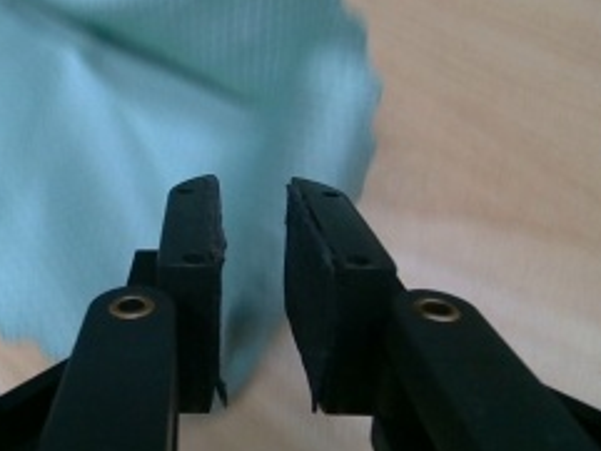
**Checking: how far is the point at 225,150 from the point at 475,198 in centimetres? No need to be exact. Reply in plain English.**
Estimated: 7 centimeters.

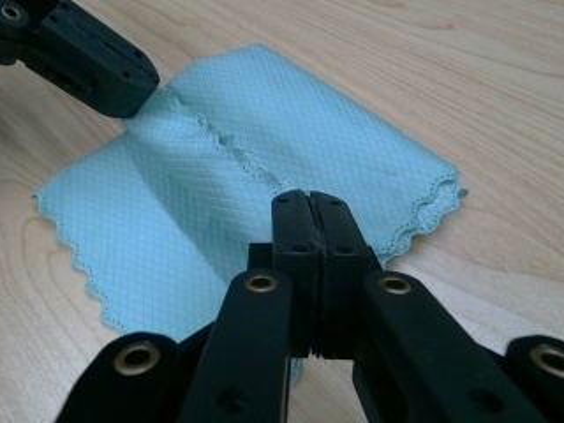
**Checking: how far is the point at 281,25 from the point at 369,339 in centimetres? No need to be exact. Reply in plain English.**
Estimated: 20 centimeters.

